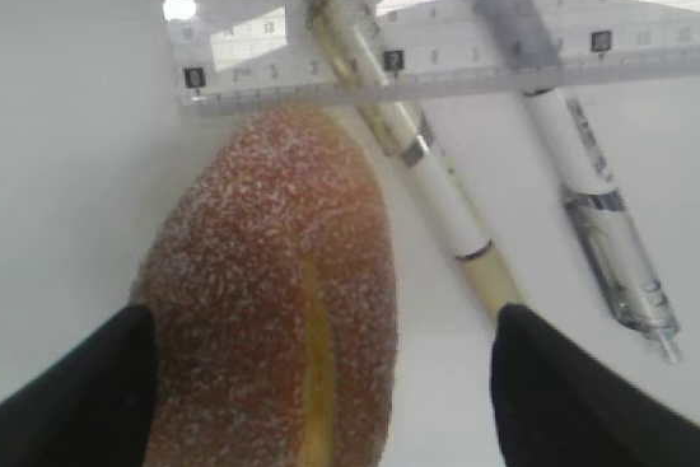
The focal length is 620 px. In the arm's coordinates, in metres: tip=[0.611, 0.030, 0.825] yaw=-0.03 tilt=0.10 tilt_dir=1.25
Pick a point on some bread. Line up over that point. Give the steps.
Bread: at (276, 323)
Where the gripper would land: (326, 351)
Gap right in the picture ≈ -0.009 m
Gap up in the picture ≈ 0.009 m
Picture right, in the arm's axes = (cos(yaw), sin(yaw)) = (cos(-0.03), sin(-0.03)) = (1.000, -0.030)
Picture up, in the arm's axes = (-sin(yaw), cos(yaw)) = (0.030, 1.000)
Move = gap right × picture right + gap up × picture up = -0.009 × (1.000, -0.030) + 0.009 × (0.030, 1.000) = (-0.009, 0.009) m
Goal = tip + move = (0.611, 0.030) + (-0.009, 0.009) = (0.602, 0.039) m
Length of the move = √((-0.009)² + 0.009²) = 0.013 m
Lined up to begin with (within 0.02 m)? 0.013 < 0.02, so yes
